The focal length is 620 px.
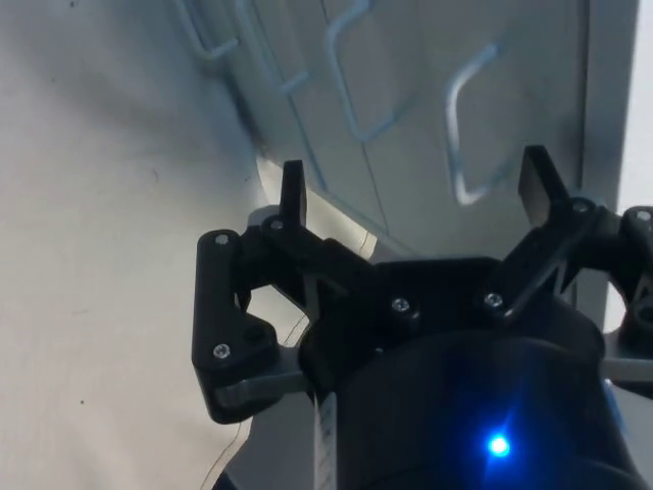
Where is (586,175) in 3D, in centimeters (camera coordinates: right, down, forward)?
(9.8, -3.1, 23.8)

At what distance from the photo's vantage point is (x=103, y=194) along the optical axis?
1.596ft

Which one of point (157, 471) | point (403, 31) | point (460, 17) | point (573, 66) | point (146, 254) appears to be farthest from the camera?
point (157, 471)

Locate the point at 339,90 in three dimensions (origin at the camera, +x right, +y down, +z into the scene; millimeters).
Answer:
(6, -95, 357)

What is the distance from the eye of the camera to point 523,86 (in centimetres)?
23.1

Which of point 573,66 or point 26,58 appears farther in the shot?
point 26,58

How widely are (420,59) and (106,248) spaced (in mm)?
336

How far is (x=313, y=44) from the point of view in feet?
1.138

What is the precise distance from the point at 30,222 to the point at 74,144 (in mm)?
67

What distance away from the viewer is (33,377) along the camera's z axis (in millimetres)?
530

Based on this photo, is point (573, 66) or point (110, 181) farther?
point (110, 181)

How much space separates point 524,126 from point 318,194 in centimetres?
28.6

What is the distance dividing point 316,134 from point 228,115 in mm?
109

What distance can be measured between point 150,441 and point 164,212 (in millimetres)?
271

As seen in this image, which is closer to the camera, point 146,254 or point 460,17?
point 460,17

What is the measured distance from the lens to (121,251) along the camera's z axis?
523mm

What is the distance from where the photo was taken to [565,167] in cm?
24.3

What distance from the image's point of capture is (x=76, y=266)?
0.504 metres

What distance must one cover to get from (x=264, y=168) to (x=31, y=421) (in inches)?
11.91

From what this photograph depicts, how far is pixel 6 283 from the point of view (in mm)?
474

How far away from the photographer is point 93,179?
0.475 meters

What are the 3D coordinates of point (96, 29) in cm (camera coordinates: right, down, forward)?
(-15.6, -15.3, 42.1)

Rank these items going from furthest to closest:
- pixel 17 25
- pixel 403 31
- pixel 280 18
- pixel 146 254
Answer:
pixel 146 254, pixel 17 25, pixel 280 18, pixel 403 31
